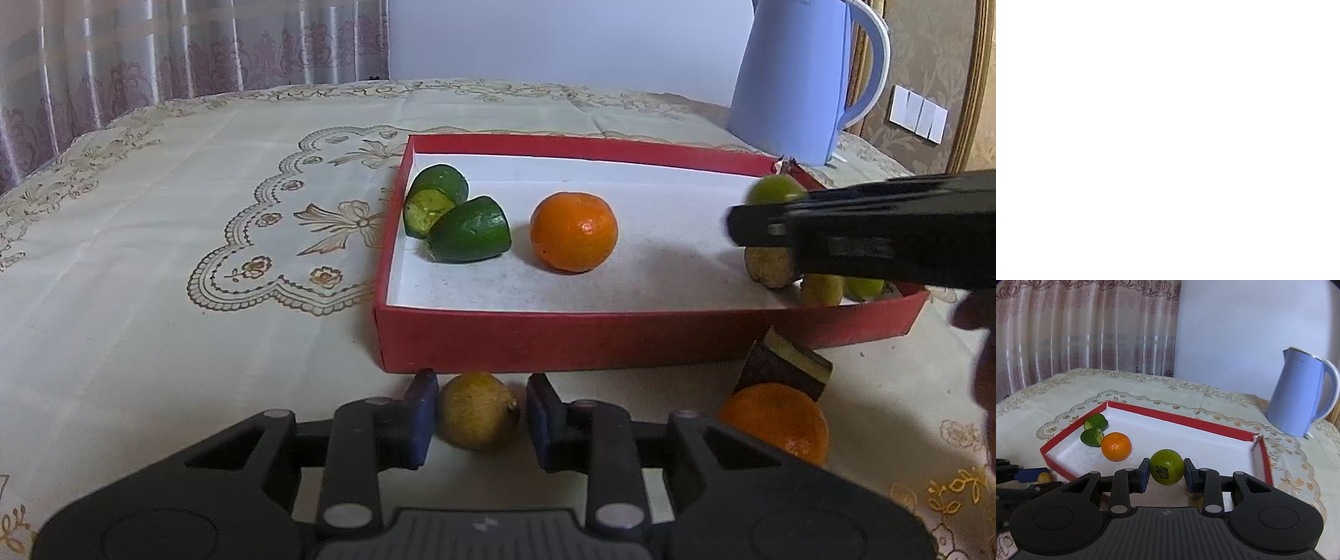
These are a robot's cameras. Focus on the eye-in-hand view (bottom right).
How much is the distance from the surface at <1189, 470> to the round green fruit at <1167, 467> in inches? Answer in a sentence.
Measured in 3D, the distance from the surface at <1189, 470> to the round green fruit at <1167, 467> is 0.8 inches.

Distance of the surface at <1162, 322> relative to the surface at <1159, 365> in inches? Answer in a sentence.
The segment joining the surface at <1159, 365> and the surface at <1162, 322> has a length of 14.4 inches.

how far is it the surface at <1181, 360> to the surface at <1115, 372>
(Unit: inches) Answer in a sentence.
Going straight from the surface at <1181, 360> to the surface at <1115, 372> covers 29.8 inches.

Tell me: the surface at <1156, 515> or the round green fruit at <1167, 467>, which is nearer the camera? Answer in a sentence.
Checking the surface at <1156, 515> against the round green fruit at <1167, 467>, the one with less depth is the surface at <1156, 515>.

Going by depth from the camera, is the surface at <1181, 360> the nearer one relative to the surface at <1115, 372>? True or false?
False.

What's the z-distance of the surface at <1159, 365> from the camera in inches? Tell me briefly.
The surface at <1159, 365> sits 51.1 inches from the camera.

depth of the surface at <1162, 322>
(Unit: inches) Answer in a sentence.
Looking through the camera, the surface at <1162, 322> is about 43.3 inches away.

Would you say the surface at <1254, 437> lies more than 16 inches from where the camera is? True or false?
False.

